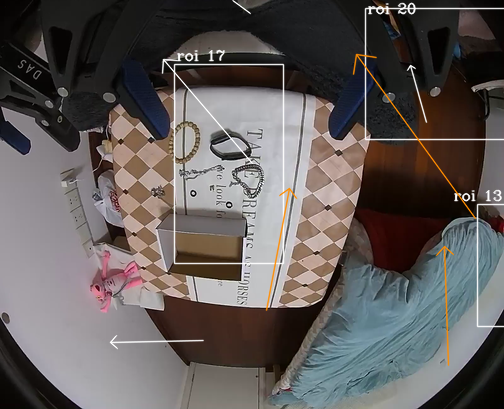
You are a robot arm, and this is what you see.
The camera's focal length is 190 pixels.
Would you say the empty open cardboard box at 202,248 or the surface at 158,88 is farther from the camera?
empty open cardboard box at 202,248

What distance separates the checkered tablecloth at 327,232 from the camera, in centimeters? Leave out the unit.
41.9

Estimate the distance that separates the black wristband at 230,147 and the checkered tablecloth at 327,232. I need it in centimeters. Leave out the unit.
28.7

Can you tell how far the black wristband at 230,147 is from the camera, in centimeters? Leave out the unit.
35.8

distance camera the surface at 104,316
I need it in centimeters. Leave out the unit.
68.2

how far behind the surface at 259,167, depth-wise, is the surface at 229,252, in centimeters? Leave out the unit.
7.3

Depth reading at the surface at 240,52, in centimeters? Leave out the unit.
30.6

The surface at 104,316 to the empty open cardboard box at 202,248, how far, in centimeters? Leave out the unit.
92.1

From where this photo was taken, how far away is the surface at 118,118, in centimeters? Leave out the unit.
33.3

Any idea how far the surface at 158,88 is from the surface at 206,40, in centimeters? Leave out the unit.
14.4

